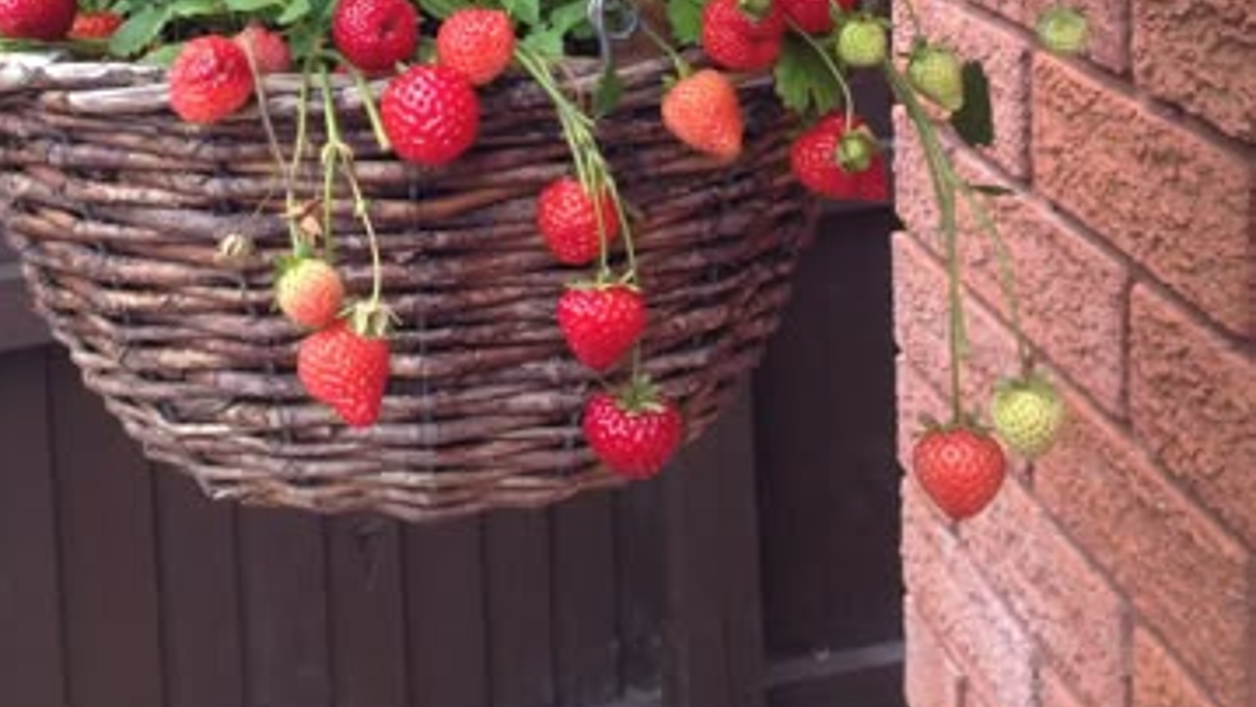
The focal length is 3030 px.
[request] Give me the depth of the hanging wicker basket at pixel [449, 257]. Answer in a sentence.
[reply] The depth at the hanging wicker basket at pixel [449, 257] is 124 centimeters.
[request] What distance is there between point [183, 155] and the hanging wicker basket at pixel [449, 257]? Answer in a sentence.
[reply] The distance from point [183, 155] to the hanging wicker basket at pixel [449, 257] is 12 centimeters.
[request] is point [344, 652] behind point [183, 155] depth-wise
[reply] Yes
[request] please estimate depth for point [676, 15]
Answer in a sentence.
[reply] Point [676, 15] has a depth from the camera of 127 centimeters.
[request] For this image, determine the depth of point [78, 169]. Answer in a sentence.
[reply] Point [78, 169] lies at roughly 126 centimeters from the camera.
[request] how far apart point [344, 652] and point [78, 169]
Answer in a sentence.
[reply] The distance from point [344, 652] to point [78, 169] is 144 centimeters.
